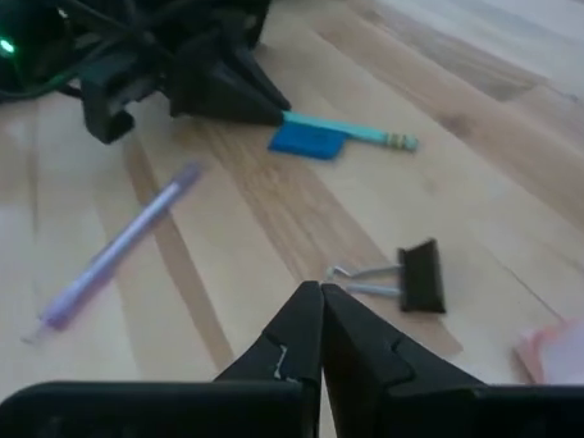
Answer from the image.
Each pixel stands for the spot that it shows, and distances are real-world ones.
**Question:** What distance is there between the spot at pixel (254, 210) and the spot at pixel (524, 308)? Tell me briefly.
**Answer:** ~148 millimetres

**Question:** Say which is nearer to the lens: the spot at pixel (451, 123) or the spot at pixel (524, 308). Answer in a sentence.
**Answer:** The closer one is the spot at pixel (524, 308).

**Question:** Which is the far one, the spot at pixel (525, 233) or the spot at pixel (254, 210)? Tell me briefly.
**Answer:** Probably the spot at pixel (254, 210).

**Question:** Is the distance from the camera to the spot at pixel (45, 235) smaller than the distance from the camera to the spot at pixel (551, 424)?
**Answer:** No

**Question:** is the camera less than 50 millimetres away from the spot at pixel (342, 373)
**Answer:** No

